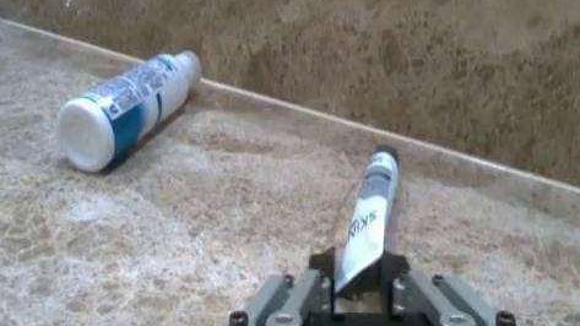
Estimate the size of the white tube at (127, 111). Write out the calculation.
Real size ~ 12.8 cm
Opposite edges: (61, 148), (200, 71)
Apparent size = sqrt((200 - 61)**2 + (148 - 71)**2) = 159 px
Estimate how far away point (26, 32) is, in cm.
46.4
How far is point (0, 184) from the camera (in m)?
0.246
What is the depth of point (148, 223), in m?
0.234
